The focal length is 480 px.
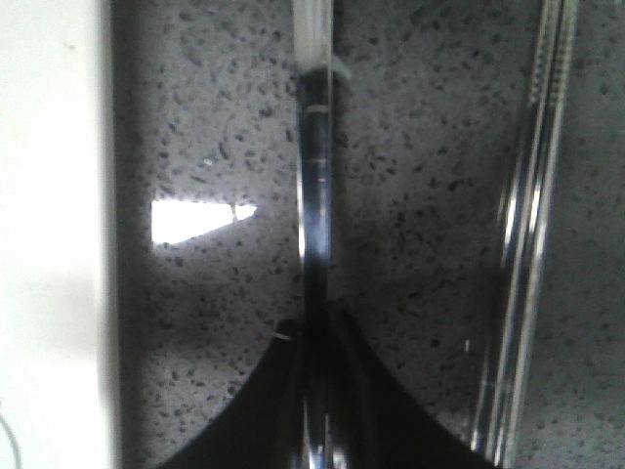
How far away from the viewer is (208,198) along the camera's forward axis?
117 millimetres

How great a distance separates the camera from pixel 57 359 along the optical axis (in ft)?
0.411

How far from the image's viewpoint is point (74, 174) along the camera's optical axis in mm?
114

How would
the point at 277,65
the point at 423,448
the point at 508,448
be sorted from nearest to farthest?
the point at 423,448
the point at 277,65
the point at 508,448

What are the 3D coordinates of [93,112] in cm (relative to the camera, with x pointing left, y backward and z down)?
(4.9, -11.0, -2.5)

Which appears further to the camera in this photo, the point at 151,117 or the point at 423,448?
the point at 151,117

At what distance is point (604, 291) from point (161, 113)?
0.385ft

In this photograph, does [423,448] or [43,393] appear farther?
[43,393]

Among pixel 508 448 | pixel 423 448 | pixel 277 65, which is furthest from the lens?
pixel 508 448

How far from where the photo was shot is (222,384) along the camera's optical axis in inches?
5.06

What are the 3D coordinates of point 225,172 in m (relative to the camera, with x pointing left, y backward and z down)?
(0.020, -0.116, -0.012)

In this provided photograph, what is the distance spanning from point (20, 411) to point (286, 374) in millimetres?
88

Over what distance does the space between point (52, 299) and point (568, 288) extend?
0.427ft

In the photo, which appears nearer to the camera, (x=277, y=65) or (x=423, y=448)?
(x=423, y=448)

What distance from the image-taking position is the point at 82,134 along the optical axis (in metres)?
0.111

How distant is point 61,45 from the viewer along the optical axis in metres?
0.107

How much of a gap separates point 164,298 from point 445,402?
79 millimetres

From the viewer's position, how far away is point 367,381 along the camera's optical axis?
0.273ft

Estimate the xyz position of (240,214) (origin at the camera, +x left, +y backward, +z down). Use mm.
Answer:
(17, -118, -2)

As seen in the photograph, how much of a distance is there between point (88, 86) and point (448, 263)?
0.310ft

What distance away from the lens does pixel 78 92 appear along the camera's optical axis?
10.9 centimetres

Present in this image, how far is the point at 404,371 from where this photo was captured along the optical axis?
5.04 inches
